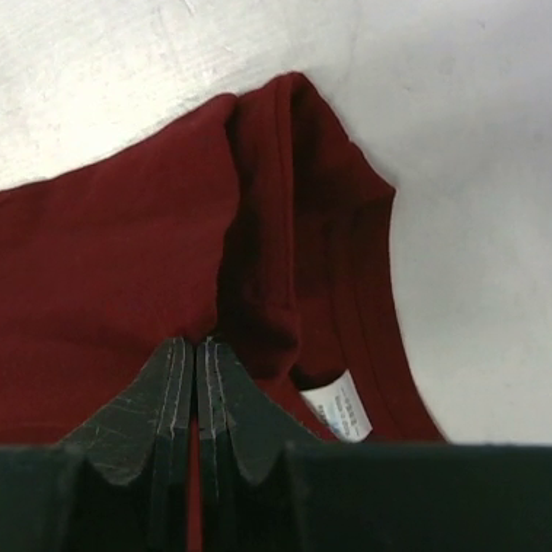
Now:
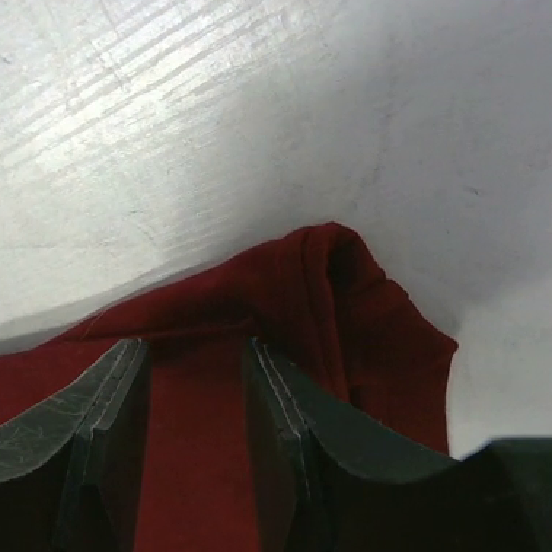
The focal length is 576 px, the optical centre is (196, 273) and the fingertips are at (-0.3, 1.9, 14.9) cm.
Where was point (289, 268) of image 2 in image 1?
[265, 121]
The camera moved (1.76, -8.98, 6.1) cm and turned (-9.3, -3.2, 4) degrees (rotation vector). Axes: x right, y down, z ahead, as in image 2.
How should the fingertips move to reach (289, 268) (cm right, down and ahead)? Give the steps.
Same point in image 1: (265, 121)
Lens distortion: small
With the camera's turn undone = (265, 121) rotated by (9.3, 3.2, -4) degrees = (288, 8)
Disparity in y = 8 − 268 = -260 px
Pixels from centre = 8 − 273 = -265 px
Depth = (focal length × move down − pixels from centre × move ahead) ÷ disparity = (576 × (-8.98) − (-265) × 6.1) ÷ (-260) = (-5172.48 − (-1616.5)) ÷ (-260) = -3555.98 ÷ (-260) = 13.7 cm
Right of the camera = (x − centre x) × depth ÷ focal length = (289 − 196) × 13.7 ÷ 576 = 2.2 cm
Down from the camera = (y − centre y) × depth ÷ focal length = (268 − 273) × 13.7 ÷ 576 = -0.1 cm
From the fingertips = (right, down, depth) − fingertips = (2.2, -0.1, 13.7) − (-0.3, 1.9, 14.9) = (2.5, -2.0, -1.2) cm
If I closed now, would that point be between the fingertips? no
